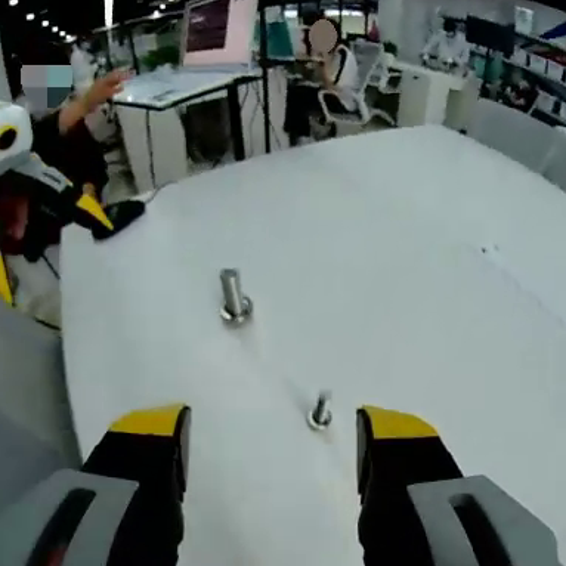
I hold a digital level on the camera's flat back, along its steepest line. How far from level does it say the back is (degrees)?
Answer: 45 deg
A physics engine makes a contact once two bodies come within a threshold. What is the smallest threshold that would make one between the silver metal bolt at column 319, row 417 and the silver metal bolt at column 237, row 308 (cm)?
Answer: 12.3 cm
